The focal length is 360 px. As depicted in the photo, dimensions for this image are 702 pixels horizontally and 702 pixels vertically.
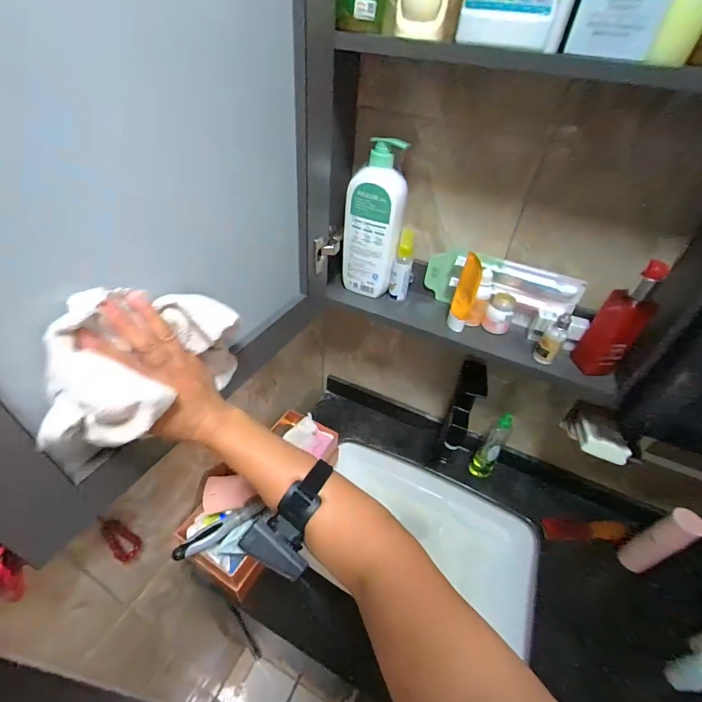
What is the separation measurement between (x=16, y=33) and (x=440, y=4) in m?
0.405

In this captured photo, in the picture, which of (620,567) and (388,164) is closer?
(388,164)

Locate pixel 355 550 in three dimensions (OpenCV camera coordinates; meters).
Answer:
(0.004, 0.190, 0.344)

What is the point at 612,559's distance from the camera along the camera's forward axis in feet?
2.045

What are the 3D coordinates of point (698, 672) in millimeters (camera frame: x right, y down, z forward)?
(519, 480, 541)

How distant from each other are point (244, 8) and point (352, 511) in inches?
20.48

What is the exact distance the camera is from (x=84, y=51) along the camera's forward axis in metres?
0.340

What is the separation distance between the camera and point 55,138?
13.81 inches

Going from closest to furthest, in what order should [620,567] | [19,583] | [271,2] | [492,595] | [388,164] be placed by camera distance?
[19,583]
[271,2]
[388,164]
[620,567]
[492,595]

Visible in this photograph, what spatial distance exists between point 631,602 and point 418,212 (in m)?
0.753

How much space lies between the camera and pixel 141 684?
621 millimetres

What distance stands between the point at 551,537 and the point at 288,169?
0.833 meters

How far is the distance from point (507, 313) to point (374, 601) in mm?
458

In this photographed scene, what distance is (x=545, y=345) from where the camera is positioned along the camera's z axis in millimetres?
541

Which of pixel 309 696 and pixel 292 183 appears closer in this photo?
pixel 292 183

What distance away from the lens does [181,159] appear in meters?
0.425

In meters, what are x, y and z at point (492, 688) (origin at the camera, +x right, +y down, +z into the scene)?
(0.097, 0.231, 0.248)

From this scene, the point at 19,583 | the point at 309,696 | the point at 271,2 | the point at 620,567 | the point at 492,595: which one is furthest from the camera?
the point at 309,696

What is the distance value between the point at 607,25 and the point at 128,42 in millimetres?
456

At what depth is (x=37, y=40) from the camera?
0.316 metres

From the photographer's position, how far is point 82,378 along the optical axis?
11.12 inches

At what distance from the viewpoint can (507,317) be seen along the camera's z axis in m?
0.588

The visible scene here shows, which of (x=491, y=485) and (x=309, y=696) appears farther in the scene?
(x=309, y=696)
